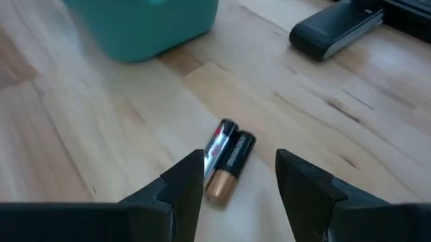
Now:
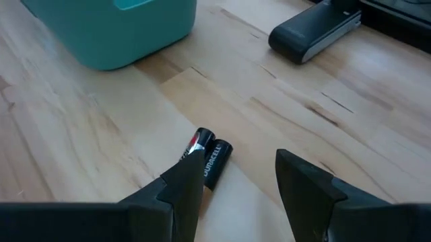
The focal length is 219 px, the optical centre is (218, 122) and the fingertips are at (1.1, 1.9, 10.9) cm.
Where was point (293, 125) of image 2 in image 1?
[314, 120]
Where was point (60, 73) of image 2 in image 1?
[86, 64]
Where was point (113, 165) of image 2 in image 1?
[138, 152]
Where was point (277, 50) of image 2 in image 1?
[298, 46]
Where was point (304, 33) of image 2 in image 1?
[326, 30]
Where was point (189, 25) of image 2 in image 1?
[210, 21]
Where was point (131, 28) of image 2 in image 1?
[157, 22]
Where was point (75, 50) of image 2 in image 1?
[101, 42]
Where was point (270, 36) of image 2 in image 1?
[291, 33]
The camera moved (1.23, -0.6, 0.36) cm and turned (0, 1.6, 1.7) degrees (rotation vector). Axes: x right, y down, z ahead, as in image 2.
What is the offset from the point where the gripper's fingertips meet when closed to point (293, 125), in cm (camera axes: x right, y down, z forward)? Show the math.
Match in image 1: (314, 120)
Lens distortion: small
Corrected for the turn = (314, 120) rotated by (0, -1.6, -1.7) degrees = (307, 117)
Parallax in x = 307 - 293 = 14 px
Pixels from centre = 307 - 218 = 89 px
Depth = (focal length · move right - pixels from centre · move ahead) / parallax = (219 · 1.23 - 89 · 0.36) / 14 = (269.37 - 32.04) / 14 = 237.33 / 14 = 17.0 cm
Right of the camera = (x - centre x) · depth / focal length = (293 - 218) · 17.0 / 219 = 5.8 cm
Down from the camera = (y - centre y) · depth / focal length = (125 - 122) · 17.0 / 219 = 0.2 cm
Offset = (right, down, depth) - fingertips = (5.8, 0.2, 17.0) - (1.1, 1.9, 10.9) = (4.7, -1.7, 6.1) cm
Between the fingers? no
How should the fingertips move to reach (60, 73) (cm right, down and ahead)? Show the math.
Match in image 1: (86, 64)
Lens distortion: small
Corrected for the turn = (86, 64) rotated by (0, -1.6, -1.7) degrees = (76, 67)
Parallax in x = 76 - 60 = 16 px
Pixels from centre = 76 - 218 = -142 px
Depth = (focal length · move right - pixels from centre · move ahead) / parallax = (219 · 1.23 - (-142) · 0.36) / 16 = (269.37 - (-51.12)) / 16 = 320.49 / 16 = 20.0 cm
Right of the camera ≈ -14.6 cm
Down from the camera ≈ -4.5 cm
Offset = (right, down, depth) - fingertips = (-14.6, -4.5, 20.0) - (1.1, 1.9, 10.9) = (-15.7, -6.4, 9.1) cm
Between the fingers? no
